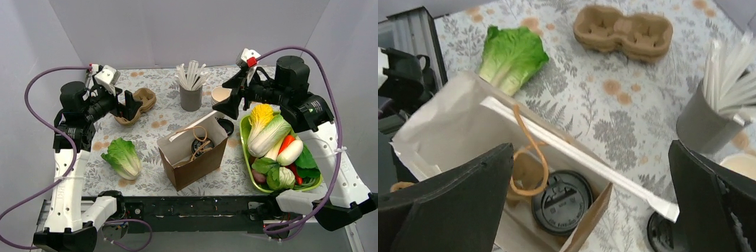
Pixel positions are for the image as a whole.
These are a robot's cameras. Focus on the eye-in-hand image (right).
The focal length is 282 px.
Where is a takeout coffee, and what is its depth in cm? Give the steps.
Location: (561, 203)
Edges: (542, 228), (582, 175)
Span in pixels = sqrt((582 - 542)^2 + (228 - 175)^2) = 66 px
Real span: about 8.9 cm
Depth = focal length * real span / span in pixels = 282 * 8.9 / 66 = 38.0 cm
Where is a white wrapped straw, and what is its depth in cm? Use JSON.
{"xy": [579, 156], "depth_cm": 27.8}
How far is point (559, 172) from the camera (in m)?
0.403
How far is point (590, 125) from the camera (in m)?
0.589
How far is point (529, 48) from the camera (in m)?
0.582
